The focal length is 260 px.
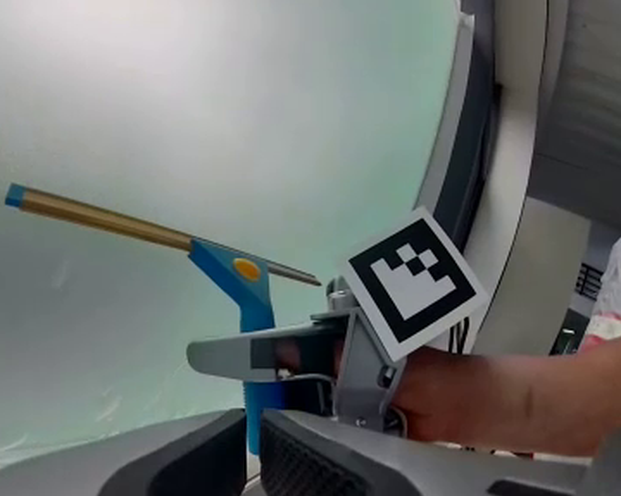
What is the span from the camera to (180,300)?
20.7 cm

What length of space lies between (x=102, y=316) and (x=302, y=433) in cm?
17.1

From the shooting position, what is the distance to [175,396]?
0.23 meters

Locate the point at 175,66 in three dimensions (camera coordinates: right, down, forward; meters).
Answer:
(-0.086, -0.131, 0.149)

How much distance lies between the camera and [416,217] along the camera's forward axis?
15.4 centimetres

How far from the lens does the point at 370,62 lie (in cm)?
34.4

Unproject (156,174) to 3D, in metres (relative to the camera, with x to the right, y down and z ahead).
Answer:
(-0.106, -0.055, 0.162)

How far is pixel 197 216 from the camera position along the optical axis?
200mm

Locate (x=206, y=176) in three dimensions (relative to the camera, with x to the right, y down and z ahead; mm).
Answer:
(-81, -60, 196)

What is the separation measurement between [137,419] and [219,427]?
0.22m

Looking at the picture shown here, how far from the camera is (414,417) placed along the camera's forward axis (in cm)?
14.6

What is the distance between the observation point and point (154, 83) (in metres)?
0.14

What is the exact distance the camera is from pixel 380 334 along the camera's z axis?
0.423 feet

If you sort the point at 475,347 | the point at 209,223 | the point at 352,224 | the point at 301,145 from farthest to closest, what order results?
the point at 475,347
the point at 352,224
the point at 301,145
the point at 209,223

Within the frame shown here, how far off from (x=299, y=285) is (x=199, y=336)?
163 millimetres

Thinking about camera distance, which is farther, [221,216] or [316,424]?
[221,216]

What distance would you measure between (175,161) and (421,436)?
260 mm

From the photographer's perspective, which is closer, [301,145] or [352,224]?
[301,145]

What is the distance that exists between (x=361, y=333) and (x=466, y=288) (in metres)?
0.06

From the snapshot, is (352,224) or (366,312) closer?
(366,312)

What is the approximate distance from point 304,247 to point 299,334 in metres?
0.20

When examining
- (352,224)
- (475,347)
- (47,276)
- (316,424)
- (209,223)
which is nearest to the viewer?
(316,424)

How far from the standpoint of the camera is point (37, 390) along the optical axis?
4.29 inches
